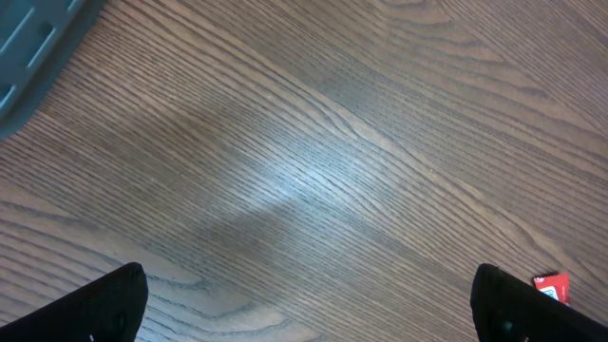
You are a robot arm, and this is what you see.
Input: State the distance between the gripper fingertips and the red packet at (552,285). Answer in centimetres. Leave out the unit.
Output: 30.4
